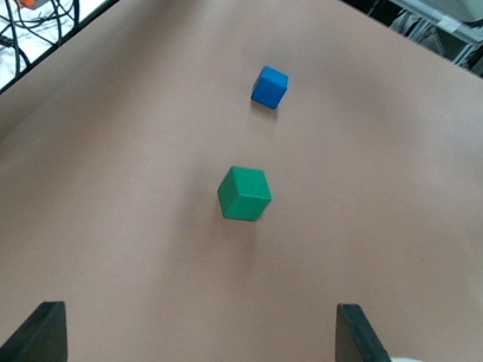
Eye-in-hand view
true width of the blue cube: 5.2 cm.
